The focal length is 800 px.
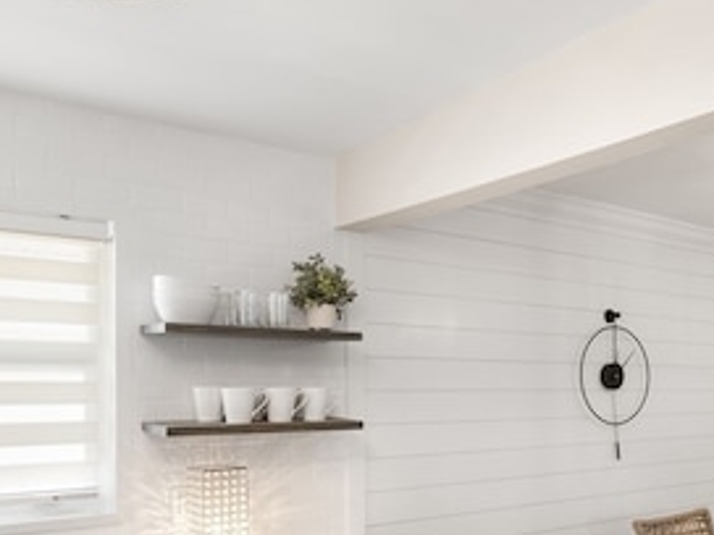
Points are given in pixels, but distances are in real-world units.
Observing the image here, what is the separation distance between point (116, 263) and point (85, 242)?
0.39ft

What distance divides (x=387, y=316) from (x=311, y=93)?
0.99 metres

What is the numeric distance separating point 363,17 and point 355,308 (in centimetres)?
134

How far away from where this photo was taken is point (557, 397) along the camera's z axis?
359 centimetres

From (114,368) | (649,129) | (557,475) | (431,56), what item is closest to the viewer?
(649,129)

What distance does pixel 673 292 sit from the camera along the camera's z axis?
13.4 feet

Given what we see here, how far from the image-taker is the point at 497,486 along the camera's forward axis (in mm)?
3358

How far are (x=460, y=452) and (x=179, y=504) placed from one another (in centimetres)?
115

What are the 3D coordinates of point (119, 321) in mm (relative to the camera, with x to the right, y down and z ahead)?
(-741, 191, 2791)

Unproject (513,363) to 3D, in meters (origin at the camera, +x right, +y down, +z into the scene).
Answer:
(0.70, 0.43, 3.50)

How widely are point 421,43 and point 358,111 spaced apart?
0.55 metres

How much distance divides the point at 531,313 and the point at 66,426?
1.93 metres

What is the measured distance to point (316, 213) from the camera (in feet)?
10.4

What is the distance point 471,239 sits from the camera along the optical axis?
3.46m

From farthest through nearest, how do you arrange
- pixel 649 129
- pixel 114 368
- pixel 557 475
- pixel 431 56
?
pixel 557 475 → pixel 114 368 → pixel 431 56 → pixel 649 129

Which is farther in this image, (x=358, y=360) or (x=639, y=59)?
(x=358, y=360)

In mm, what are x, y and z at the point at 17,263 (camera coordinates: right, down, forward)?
(-1008, 11, 2736)

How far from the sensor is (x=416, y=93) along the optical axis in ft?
8.33

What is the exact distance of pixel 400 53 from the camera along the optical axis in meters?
2.27

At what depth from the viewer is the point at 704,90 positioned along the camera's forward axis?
5.70 ft

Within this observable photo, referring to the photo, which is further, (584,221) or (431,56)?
(584,221)

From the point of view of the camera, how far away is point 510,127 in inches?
91.7
